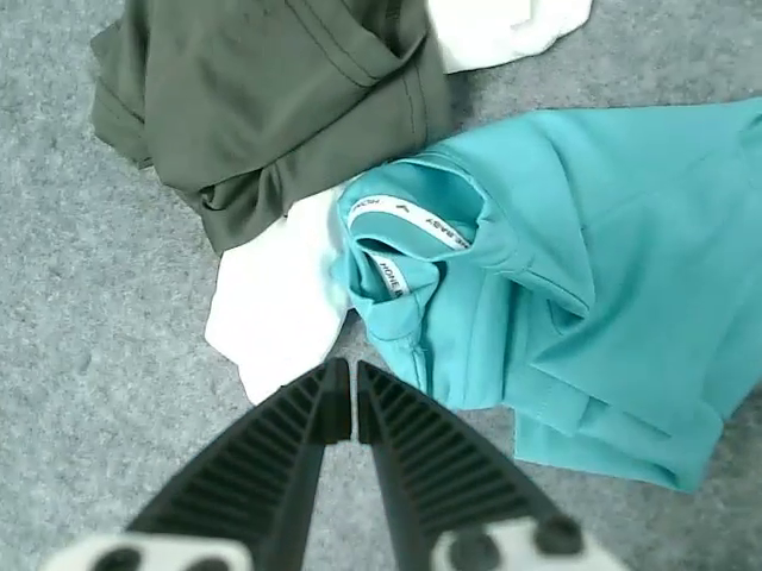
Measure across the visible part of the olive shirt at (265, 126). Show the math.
True size ≈ 16.7 cm
Edges: (94, 126), (449, 126)
Size in pixels = 449 - 94 = 355 px
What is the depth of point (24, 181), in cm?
29.4
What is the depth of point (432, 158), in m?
0.221
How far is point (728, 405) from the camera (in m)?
0.239
